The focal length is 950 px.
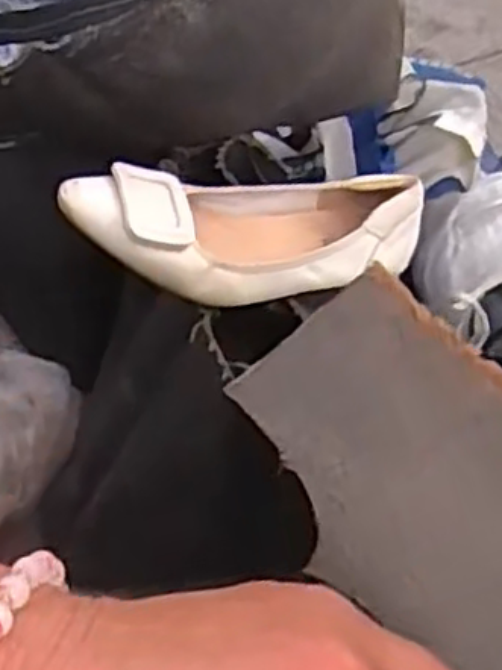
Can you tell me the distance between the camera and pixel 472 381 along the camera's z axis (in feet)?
1.000

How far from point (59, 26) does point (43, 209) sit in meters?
0.294

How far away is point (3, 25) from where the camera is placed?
0.456 meters

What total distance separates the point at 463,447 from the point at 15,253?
1.787ft

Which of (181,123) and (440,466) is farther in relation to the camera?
(181,123)

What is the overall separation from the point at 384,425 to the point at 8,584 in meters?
0.122

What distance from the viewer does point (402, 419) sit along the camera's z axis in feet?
0.992

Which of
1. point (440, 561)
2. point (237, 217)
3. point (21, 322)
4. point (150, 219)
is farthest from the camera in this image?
point (21, 322)

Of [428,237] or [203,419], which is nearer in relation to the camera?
[203,419]

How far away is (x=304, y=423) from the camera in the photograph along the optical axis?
0.302m

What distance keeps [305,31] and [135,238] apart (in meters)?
0.185

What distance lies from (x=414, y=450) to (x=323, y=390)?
0.109ft

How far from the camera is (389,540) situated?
29.0cm

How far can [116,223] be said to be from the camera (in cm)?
52.8

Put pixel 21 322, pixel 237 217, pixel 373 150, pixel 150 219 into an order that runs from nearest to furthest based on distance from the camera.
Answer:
pixel 150 219, pixel 237 217, pixel 373 150, pixel 21 322

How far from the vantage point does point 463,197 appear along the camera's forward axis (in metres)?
0.735

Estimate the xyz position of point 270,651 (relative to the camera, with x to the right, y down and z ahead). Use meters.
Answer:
(0.004, 0.070, 0.222)

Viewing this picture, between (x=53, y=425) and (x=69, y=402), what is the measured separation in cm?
2.2

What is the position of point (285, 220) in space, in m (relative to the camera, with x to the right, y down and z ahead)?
(0.023, -0.075, 0.615)

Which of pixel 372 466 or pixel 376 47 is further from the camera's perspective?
pixel 376 47

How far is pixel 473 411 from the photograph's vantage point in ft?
0.992

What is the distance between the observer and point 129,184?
546 millimetres

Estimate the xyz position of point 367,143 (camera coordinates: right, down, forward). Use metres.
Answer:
(0.090, -0.148, 0.722)
